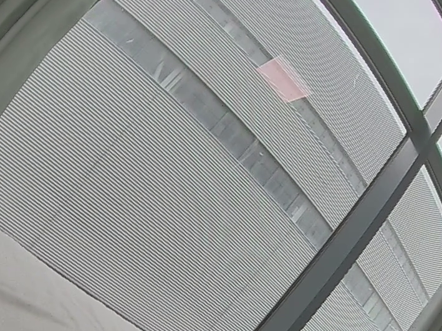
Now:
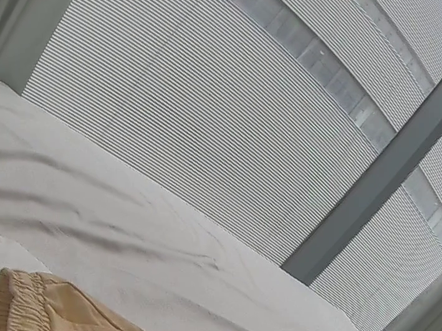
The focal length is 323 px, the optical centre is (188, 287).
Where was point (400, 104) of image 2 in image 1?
[334, 202]
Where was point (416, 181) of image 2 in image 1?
[354, 276]
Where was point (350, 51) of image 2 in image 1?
[286, 156]
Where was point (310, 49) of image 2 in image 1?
[251, 151]
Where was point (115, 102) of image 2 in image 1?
[50, 203]
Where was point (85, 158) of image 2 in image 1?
[6, 268]
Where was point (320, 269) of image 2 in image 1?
out of view
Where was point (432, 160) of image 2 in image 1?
[368, 256]
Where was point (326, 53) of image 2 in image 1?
[263, 159]
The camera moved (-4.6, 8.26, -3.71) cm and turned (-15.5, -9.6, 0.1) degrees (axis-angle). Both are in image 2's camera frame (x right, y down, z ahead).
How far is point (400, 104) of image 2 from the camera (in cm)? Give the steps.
Match in image 1: (334, 202)
Lens distortion: too large to triangulate
Depth by eye ≈ 115.4 cm
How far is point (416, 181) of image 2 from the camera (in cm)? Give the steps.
Match in image 1: (354, 276)
Lens distortion: too large to triangulate
Depth by eye ≈ 124.0 cm
